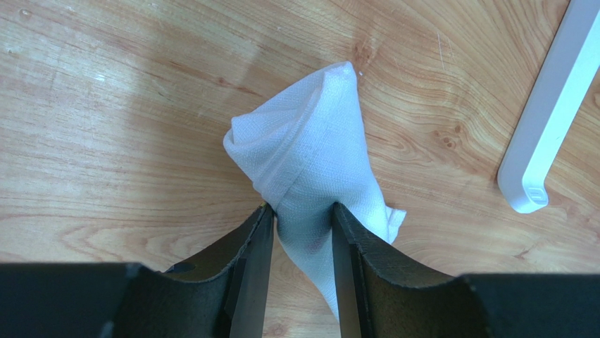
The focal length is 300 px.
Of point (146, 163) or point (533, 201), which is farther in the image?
point (533, 201)

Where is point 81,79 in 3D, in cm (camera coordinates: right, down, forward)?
(-8.1, -3.3, 10.9)

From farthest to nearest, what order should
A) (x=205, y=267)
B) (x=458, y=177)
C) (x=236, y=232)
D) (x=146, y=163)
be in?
(x=458, y=177)
(x=146, y=163)
(x=236, y=232)
(x=205, y=267)

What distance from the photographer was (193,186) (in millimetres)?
140

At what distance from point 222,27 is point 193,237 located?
97 mm

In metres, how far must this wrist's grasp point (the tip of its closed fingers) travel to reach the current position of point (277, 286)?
0.06

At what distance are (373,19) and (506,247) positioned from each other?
25.6 centimetres

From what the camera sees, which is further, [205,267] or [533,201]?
[533,201]

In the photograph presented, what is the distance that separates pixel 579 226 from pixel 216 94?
16.35 inches

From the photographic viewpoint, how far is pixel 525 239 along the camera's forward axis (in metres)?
0.30

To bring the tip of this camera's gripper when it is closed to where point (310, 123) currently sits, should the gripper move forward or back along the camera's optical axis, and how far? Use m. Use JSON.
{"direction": "back", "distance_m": 0.031}

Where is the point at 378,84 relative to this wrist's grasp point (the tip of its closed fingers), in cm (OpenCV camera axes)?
(4.0, -6.5, 1.2)

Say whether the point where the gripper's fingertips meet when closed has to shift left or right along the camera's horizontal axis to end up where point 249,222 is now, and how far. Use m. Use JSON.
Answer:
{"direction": "left", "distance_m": 0.020}

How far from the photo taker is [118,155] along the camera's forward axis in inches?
4.82

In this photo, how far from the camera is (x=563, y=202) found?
302 millimetres

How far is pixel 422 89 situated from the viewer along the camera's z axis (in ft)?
0.57

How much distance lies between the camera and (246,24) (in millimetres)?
125

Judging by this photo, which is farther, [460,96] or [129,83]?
[460,96]

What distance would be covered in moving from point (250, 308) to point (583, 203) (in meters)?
0.39

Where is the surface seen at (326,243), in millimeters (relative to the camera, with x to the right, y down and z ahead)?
(10, 35, 147)

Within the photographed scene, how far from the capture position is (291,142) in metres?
0.12

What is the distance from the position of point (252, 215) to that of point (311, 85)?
5.9cm

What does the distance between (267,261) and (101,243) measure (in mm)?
75

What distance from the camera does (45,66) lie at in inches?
4.07

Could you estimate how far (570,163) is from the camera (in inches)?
10.94

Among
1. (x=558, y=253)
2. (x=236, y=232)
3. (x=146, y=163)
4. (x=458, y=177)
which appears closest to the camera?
(x=236, y=232)

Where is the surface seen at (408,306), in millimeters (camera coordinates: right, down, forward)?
(16, 21, 47)
